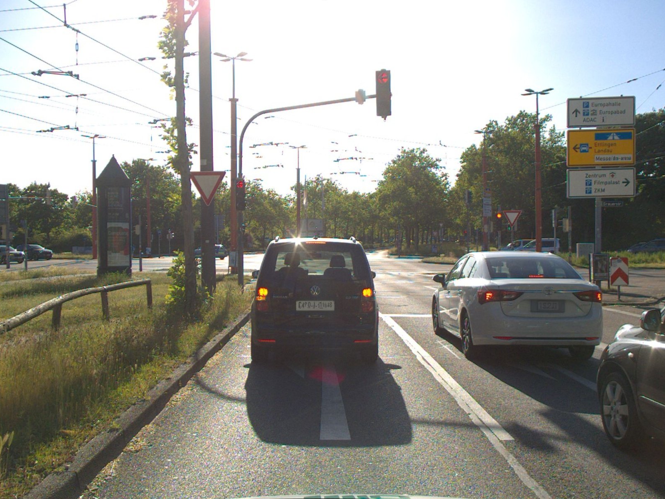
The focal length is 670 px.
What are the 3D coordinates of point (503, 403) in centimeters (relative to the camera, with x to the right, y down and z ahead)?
(171, 146, 672)

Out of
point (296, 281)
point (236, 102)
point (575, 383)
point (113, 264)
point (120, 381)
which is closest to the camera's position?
point (120, 381)

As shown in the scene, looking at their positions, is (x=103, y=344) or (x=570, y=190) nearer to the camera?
(x=103, y=344)

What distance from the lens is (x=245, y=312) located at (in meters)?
14.0

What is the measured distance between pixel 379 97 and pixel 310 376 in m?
10.8

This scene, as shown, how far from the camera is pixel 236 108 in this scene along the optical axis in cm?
4042

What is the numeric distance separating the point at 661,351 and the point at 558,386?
9.22 ft

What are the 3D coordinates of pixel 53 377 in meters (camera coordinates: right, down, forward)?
(-2.55, 1.11, 6.10)

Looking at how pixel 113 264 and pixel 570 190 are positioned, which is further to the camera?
pixel 113 264

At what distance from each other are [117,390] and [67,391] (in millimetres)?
480

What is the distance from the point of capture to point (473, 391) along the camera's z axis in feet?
23.6

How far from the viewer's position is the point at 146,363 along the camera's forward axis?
7.74 m

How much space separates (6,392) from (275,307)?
373cm

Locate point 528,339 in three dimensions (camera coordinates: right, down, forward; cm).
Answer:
(251, 110, 867)

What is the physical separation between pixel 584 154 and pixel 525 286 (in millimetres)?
15963

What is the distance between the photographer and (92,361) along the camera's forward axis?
7134 millimetres

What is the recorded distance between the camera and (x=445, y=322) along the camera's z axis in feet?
38.7

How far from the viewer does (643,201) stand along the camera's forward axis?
219ft

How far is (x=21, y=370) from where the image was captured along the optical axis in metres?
6.05

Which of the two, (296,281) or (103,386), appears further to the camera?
(296,281)

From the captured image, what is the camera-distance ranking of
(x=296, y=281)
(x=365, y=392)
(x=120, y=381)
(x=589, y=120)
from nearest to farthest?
(x=120, y=381) → (x=365, y=392) → (x=296, y=281) → (x=589, y=120)

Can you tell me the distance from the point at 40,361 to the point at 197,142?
24.9 feet

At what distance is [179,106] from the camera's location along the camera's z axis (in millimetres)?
12680
